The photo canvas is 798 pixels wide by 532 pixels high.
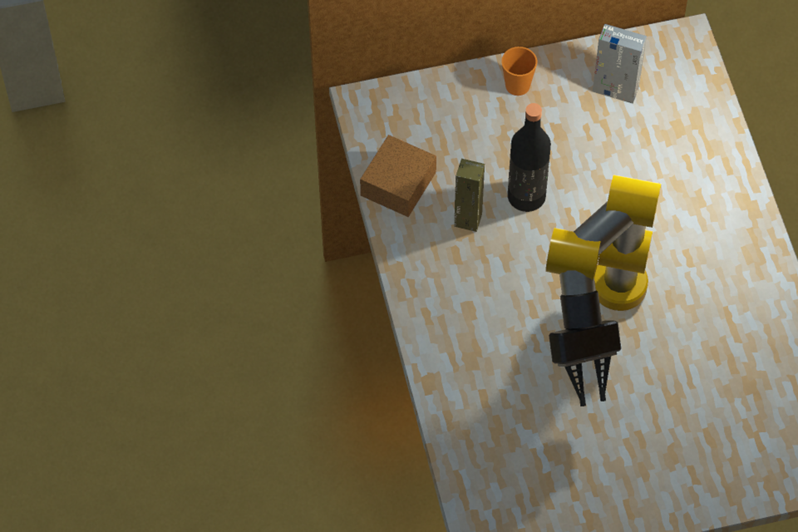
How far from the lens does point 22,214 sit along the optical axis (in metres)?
5.64

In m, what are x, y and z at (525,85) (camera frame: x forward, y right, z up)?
(4.685, 0.254, 0.362)

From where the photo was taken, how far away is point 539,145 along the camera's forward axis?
4407mm

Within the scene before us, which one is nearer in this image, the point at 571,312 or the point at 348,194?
the point at 571,312

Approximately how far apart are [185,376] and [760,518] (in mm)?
1648

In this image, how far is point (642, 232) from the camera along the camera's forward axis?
4286 millimetres

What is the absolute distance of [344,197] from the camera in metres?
5.34

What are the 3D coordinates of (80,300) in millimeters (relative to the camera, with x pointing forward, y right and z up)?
(5521, -751, -81)

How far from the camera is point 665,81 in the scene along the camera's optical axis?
4737 mm

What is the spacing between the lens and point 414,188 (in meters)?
4.54

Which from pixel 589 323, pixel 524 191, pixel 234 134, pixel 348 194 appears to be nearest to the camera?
pixel 589 323

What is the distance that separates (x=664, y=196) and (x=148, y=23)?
181.9 cm

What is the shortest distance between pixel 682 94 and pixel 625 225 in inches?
23.28

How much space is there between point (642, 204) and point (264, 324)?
4.954 ft

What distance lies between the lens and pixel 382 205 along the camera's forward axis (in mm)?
4590

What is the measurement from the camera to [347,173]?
5.26 metres
